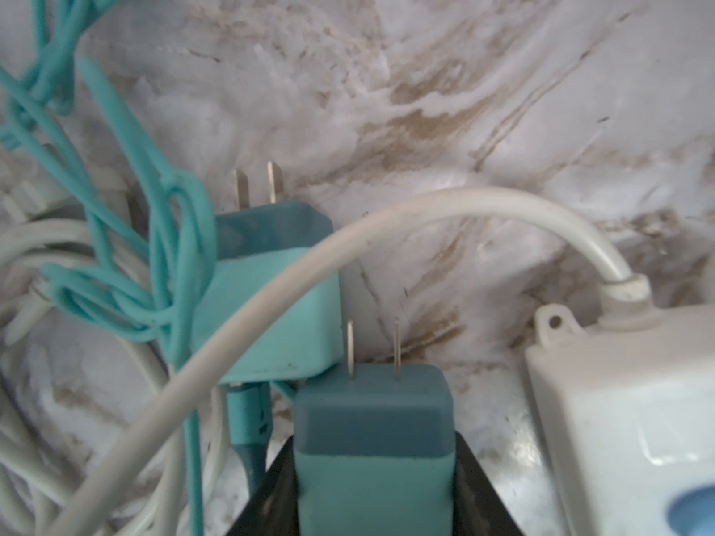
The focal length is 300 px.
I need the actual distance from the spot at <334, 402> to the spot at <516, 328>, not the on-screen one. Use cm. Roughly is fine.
6 cm
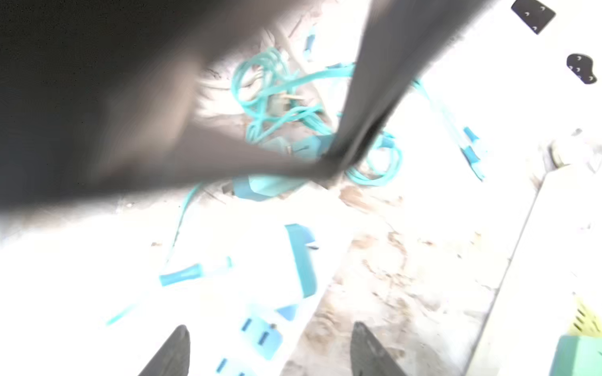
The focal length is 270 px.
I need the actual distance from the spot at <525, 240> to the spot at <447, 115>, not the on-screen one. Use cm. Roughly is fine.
13 cm
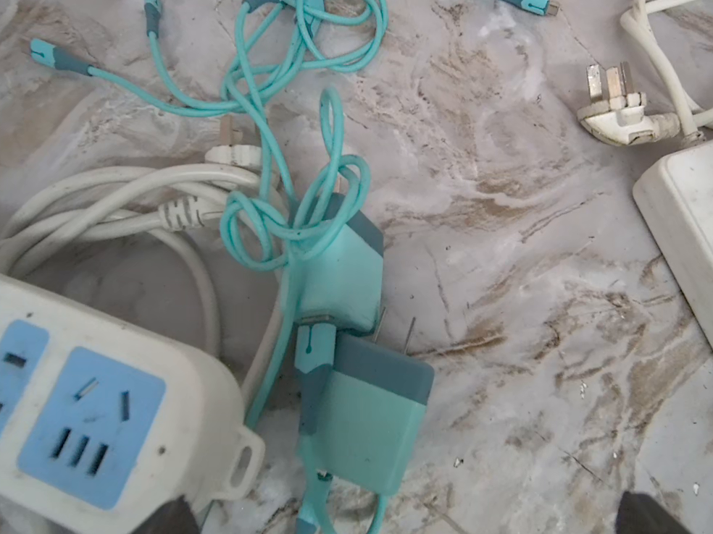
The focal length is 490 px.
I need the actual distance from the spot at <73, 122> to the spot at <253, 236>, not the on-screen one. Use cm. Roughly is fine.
11 cm
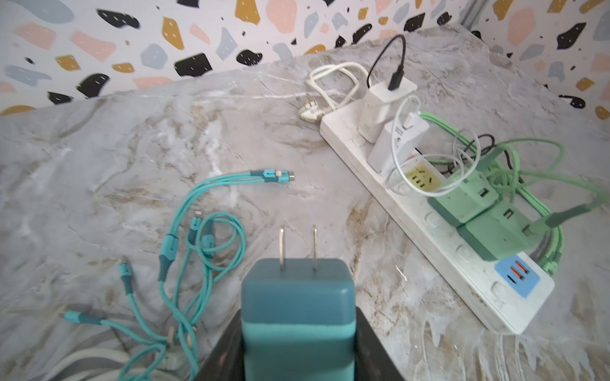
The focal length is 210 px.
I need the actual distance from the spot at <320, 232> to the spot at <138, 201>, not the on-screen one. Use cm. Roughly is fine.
22 cm
